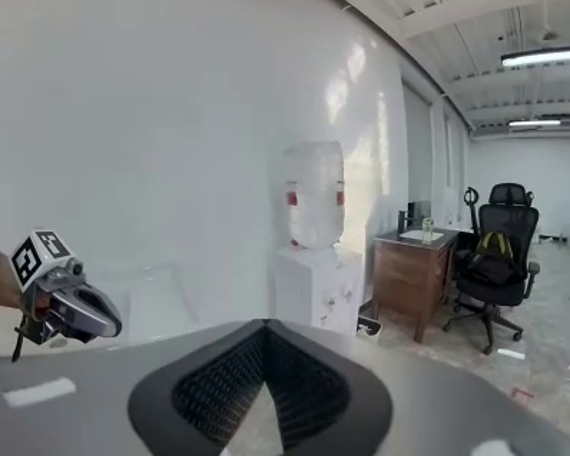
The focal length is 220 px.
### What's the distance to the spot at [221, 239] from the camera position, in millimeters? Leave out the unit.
1042

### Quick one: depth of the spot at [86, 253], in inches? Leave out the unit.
27.0

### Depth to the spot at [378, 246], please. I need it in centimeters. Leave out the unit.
162.8

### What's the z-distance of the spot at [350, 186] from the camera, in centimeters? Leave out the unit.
157.9

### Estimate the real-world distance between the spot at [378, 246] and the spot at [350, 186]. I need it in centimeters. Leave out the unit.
52.1

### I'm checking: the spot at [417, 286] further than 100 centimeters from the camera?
yes

